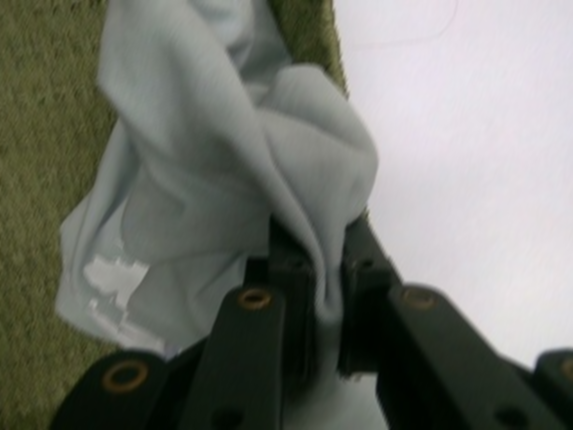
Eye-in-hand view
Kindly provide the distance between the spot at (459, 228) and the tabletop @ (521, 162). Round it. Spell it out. eight centimetres
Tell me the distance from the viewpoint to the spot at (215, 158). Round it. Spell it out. ten centimetres
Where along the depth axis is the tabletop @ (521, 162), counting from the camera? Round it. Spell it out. thirty-two centimetres
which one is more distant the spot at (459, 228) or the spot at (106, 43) the spot at (459, 228)
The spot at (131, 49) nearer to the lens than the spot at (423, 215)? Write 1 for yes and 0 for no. 1
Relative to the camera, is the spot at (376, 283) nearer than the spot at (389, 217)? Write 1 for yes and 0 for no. 1
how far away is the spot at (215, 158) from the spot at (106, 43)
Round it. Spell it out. four centimetres
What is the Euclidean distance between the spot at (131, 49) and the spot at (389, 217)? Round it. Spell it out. twenty-four centimetres
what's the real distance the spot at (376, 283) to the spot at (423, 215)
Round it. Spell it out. twenty-five centimetres
